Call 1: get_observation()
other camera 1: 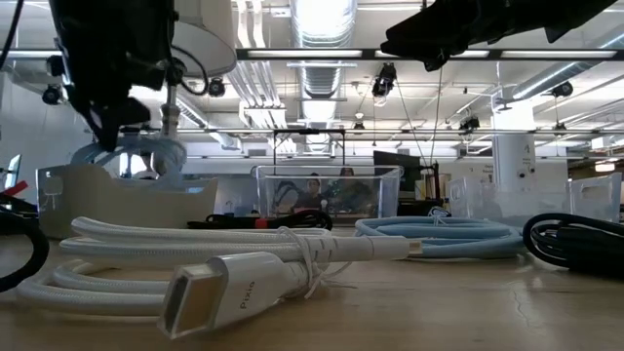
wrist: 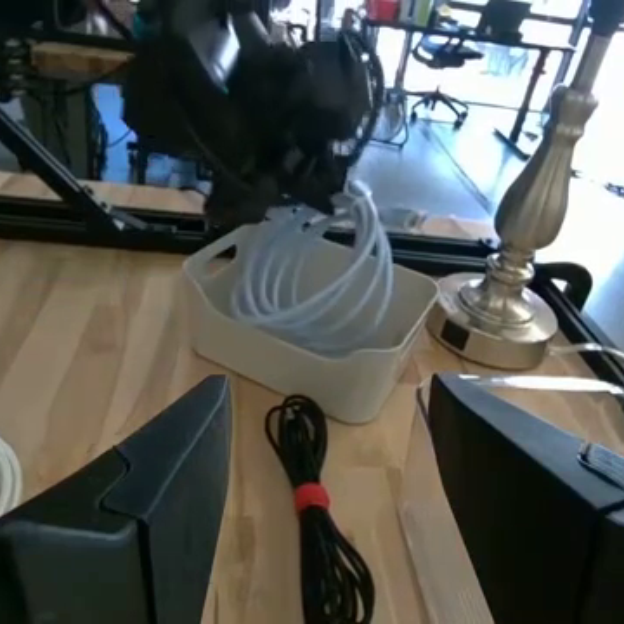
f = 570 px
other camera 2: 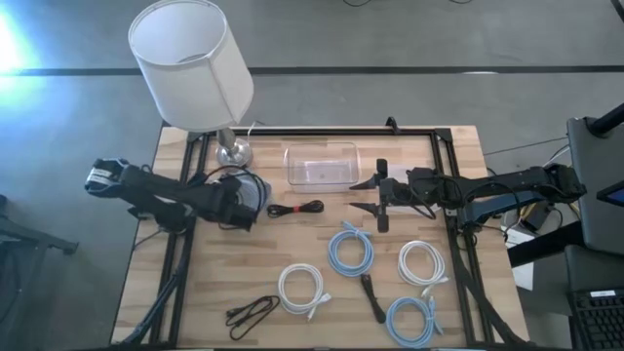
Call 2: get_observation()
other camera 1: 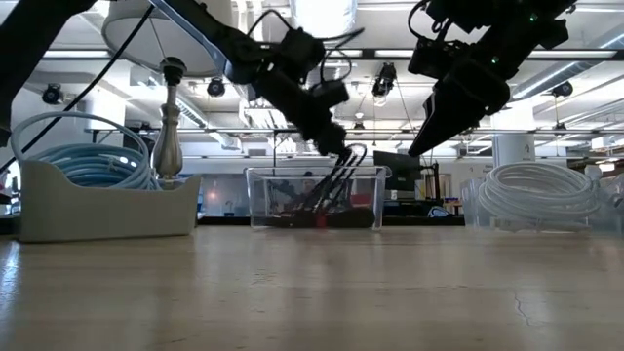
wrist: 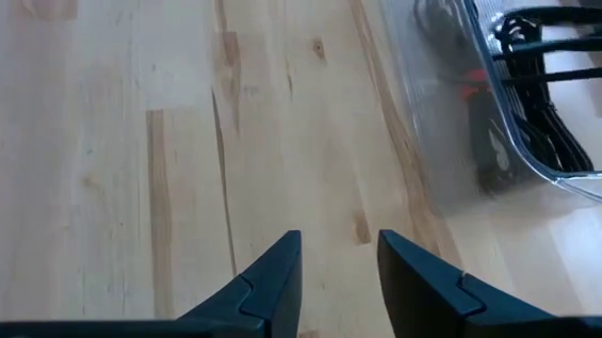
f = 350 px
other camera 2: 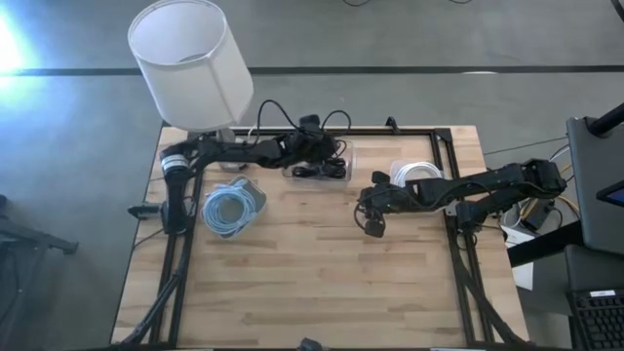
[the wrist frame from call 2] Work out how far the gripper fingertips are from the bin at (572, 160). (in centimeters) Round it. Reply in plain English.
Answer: I'd put it at 21 cm.
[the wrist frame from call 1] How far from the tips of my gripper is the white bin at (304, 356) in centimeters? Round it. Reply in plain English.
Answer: The fingertips are 33 cm from the white bin at (304, 356).
